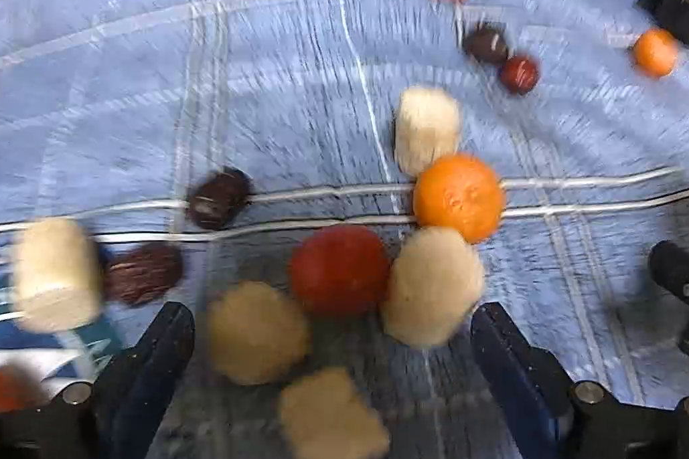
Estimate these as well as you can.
If the robot picked up the squarer tan chunk and carried it over to the large orange at (x=459, y=198), would it move up or down in the image?
up
With respect to the squarer tan chunk, where is the large orange at (x=459, y=198) in depth from the camera: farther or closer?
farther
Direction check: does moving the large orange at (x=459, y=198) to the squarer tan chunk mean going left or right in the image?
left
The large orange at (x=459, y=198) stays where it is. Does the round red tomato at (x=339, y=270) need to be moved left or right to reach it?
right
Suppose the fingers open to 0.02 m. Is the round red tomato at (x=339, y=270) too wide to slip between them?
yep
